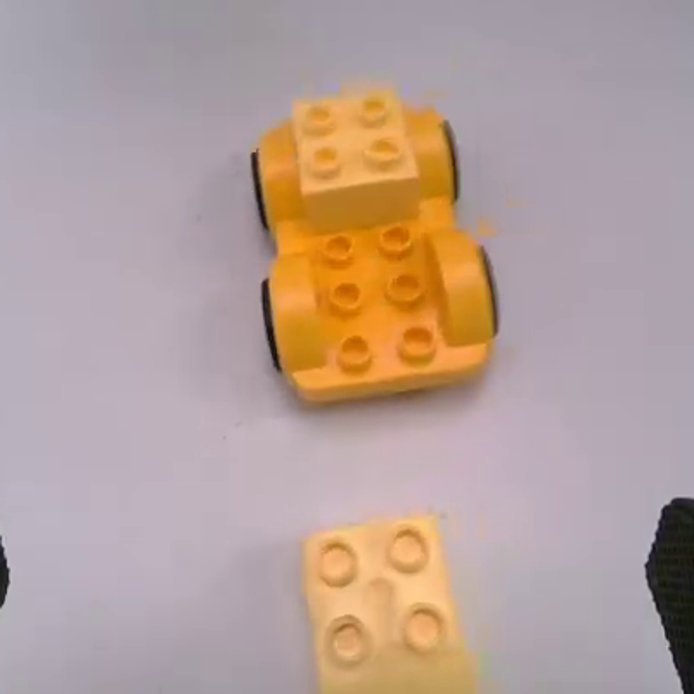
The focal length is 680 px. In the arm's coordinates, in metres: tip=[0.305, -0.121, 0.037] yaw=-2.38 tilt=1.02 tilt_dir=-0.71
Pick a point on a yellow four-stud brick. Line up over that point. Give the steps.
Yellow four-stud brick: pixel (388, 670)
Where the gripper would land: (377, 602)
Offset right in the image ≈ 0.002 m
Offset up in the image ≈ -0.013 m
Image right, in the arm's axes = (cos(yaw), sin(yaw)) = (cos(-2.38), sin(-2.38)) = (-0.724, -0.690)
Image up, in the arm's axes = (-sin(yaw), cos(yaw)) = (0.690, -0.724)
Move = offset right × image right + offset up × image up = 0.002 × (-0.724, -0.690) + (-0.013) × (0.690, -0.724) = (-0.010, 0.008) m
Goal = tip + move = (0.305, -0.121) + (-0.010, 0.008) = (0.295, -0.113) m
Distance to move = √((-0.010)² + 0.008²) = 0.013 m
Lined up already (within 0.02 m)? 0.013 < 0.02, so yes
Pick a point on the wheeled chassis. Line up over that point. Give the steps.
Wheeled chassis: pixel (376, 272)
Where the gripper would land: (377, 602)
Offset right in the image ≈ 0.004 m
Offset up in the image ≈ 0.081 m
Image right, in the arm's axes = (cos(yaw), sin(yaw)) = (cos(-2.38), sin(-2.38)) = (-0.724, -0.690)
Image up, in the arm's axes = (-sin(yaw), cos(yaw)) = (0.690, -0.724)
Move = offset right × image right + offset up × image up = 0.004 × (-0.724, -0.690) + 0.081 × (0.690, -0.724) = (0.053, -0.061) m
Goal = tip + move = (0.305, -0.121) + (0.053, -0.061) = (0.358, -0.182) m
Distance to move = √(0.053² + (-0.061)²) = 0.081 m
Lined up already (within 0.02 m)? 0.081 ≥ 0.02, so no
